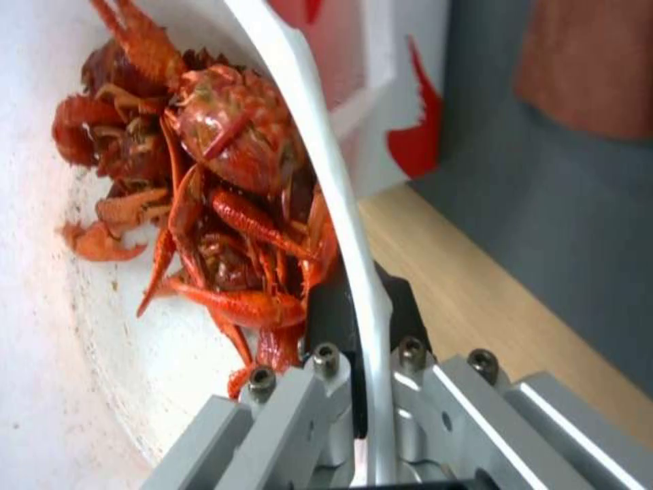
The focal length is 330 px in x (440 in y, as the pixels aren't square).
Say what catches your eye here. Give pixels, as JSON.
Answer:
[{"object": "bowl", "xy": [304, 88]}]

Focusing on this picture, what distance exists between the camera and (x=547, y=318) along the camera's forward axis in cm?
37.3

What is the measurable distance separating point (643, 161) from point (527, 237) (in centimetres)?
11.5

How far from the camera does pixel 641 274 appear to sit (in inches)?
11.38

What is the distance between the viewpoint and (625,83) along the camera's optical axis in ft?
0.827

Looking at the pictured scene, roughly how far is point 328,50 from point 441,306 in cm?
34.6

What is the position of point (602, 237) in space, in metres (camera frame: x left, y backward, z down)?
(-0.259, -0.306, -0.007)

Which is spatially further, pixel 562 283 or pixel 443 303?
pixel 443 303

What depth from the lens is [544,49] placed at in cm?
28.8

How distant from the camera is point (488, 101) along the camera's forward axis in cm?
36.7

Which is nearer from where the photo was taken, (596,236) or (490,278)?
(596,236)

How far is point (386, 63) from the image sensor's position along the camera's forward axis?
1.146ft

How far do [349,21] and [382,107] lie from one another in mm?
85

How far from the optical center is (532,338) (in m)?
0.395

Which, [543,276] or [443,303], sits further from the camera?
[443,303]

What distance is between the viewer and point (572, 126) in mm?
290

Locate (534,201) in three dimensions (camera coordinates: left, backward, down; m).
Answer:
(-0.223, -0.352, -0.037)

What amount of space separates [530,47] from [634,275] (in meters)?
0.179
